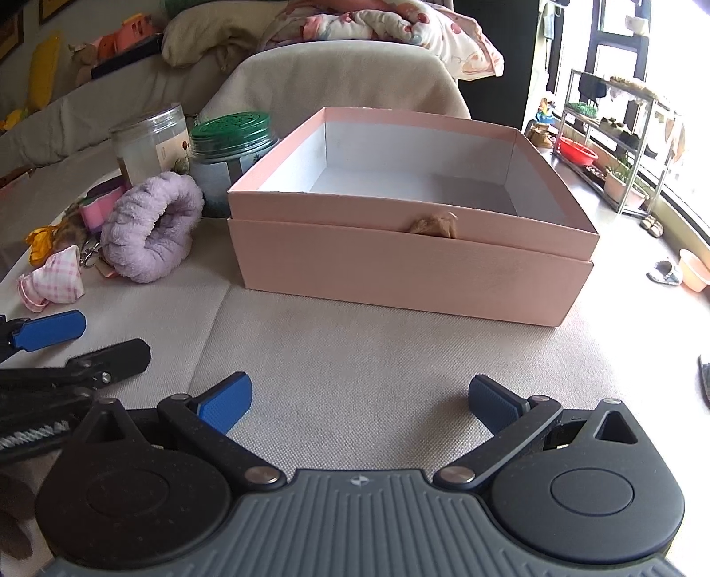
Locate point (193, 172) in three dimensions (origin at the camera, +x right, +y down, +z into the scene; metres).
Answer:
(-0.123, -0.094, 0.214)

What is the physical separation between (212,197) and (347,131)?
0.15 meters

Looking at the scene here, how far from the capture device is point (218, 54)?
71.9 cm

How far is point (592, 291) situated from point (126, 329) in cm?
32.1

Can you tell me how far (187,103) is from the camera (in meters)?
0.81

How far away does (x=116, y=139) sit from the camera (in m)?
0.20

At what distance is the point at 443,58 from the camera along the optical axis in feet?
1.45

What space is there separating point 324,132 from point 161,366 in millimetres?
256

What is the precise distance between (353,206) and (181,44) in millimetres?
1006

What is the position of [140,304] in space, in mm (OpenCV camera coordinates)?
(-146, 4, 188)

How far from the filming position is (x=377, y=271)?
169mm

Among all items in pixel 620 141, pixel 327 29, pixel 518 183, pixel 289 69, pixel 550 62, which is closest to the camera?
pixel 518 183

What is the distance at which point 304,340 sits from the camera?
171 millimetres

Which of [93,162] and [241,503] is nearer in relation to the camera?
[241,503]

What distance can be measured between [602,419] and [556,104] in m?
3.35

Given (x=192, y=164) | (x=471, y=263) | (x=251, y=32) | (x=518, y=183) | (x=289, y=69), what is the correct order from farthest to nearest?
(x=251, y=32), (x=289, y=69), (x=518, y=183), (x=192, y=164), (x=471, y=263)

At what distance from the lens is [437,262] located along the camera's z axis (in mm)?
159

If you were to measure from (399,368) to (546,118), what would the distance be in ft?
10.43

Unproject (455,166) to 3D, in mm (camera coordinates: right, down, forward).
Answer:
(98, -131, 302)

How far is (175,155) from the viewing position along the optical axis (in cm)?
23.8

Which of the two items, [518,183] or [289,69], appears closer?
[518,183]

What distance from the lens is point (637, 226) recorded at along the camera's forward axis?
134.1cm

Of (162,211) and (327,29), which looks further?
(327,29)
